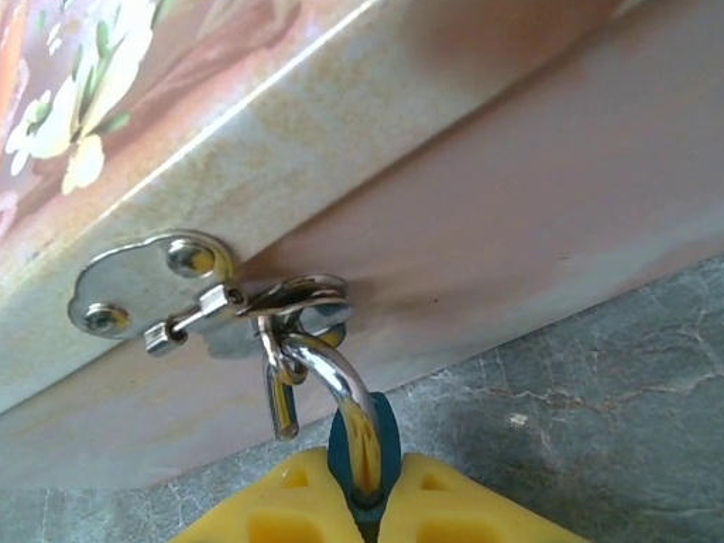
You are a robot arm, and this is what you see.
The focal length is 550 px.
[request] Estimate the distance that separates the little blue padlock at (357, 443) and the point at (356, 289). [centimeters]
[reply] 2 centimeters
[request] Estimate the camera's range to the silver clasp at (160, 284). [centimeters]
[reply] 7 centimeters
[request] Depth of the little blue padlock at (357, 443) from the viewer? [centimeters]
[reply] 8 centimeters
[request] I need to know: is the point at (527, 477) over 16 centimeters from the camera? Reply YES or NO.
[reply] NO
